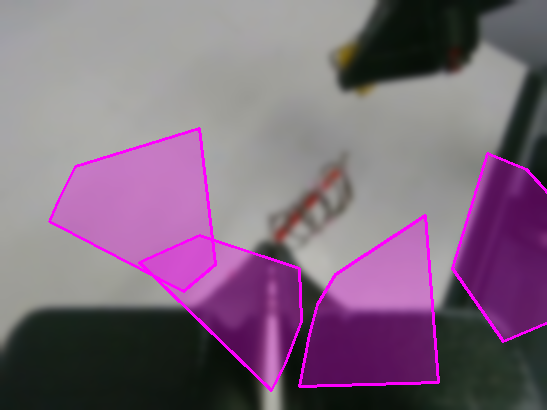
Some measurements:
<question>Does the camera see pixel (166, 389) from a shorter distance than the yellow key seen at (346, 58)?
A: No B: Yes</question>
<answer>B</answer>
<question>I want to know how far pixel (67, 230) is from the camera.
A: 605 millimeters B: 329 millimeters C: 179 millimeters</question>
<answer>B</answer>
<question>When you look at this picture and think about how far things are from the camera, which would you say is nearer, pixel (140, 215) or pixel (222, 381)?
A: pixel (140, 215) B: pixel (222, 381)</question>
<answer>B</answer>
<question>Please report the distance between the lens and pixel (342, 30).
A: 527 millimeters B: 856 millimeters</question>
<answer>A</answer>
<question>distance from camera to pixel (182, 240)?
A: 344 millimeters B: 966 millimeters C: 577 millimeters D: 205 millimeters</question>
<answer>A</answer>
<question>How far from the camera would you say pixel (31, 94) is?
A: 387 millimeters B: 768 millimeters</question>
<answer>A</answer>
